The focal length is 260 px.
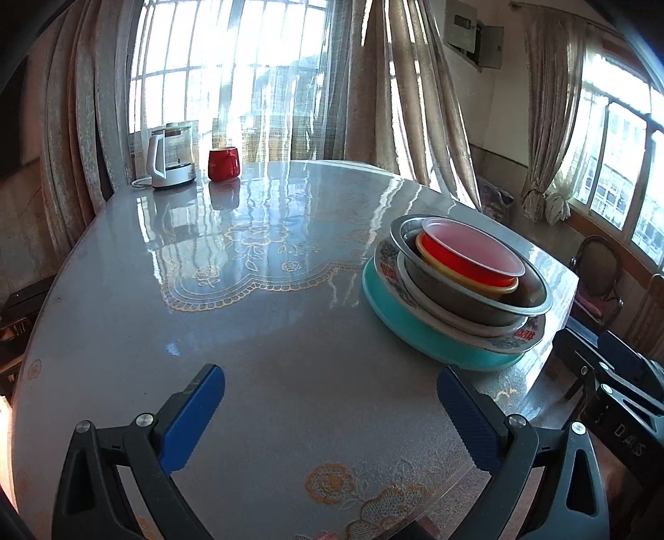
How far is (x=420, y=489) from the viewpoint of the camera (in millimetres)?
108

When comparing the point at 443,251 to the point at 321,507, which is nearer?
the point at 321,507

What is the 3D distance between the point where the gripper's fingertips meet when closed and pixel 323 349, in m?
0.062

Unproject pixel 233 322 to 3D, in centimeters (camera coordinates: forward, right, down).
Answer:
(20.2, -8.1, 2.7)

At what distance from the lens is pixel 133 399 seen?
4.98 inches

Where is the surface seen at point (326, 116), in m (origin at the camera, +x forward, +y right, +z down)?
(1.043, -0.019, -0.853)

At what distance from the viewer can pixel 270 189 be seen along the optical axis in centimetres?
52.0

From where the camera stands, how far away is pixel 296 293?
0.790 ft

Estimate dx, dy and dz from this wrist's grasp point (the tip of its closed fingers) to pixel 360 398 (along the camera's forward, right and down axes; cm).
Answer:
(3.0, 2.1, 3.8)

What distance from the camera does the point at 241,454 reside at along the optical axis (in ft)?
0.388

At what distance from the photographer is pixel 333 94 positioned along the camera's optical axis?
98.0cm

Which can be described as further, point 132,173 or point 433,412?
point 132,173

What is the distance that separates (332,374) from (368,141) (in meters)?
1.227

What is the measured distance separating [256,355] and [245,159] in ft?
3.615

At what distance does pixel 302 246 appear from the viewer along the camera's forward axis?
317mm

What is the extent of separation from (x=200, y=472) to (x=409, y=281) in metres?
0.210

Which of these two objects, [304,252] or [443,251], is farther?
[304,252]

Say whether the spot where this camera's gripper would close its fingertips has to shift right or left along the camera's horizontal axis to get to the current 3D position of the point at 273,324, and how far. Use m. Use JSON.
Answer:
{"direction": "left", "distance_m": 0.047}

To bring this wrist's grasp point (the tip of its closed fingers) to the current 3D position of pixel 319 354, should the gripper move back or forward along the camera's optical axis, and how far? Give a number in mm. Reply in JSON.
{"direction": "forward", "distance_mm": 57}

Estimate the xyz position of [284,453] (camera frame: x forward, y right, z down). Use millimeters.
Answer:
(123, -26, 94)

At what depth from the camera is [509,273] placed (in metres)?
0.180

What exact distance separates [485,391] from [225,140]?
4.032 feet

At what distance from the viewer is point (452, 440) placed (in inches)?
5.23

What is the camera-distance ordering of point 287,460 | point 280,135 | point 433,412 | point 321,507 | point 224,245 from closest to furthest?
1. point 321,507
2. point 287,460
3. point 433,412
4. point 224,245
5. point 280,135

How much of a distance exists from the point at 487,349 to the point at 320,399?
126 mm

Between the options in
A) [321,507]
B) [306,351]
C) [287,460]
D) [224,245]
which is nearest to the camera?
[321,507]

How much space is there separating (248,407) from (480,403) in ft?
0.433
